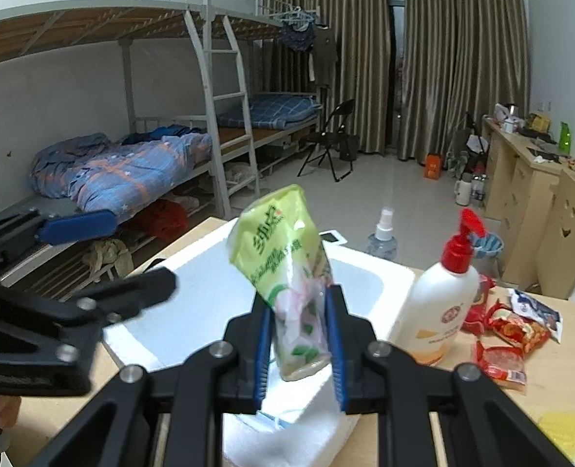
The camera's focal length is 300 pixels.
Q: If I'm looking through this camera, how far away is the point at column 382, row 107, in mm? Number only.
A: 3154
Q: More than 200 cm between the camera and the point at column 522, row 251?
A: no
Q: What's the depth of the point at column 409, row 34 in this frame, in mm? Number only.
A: 2555
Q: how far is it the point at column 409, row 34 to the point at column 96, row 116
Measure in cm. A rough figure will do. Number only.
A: 321
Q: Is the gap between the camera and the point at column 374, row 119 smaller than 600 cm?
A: yes
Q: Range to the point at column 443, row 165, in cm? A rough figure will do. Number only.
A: 299
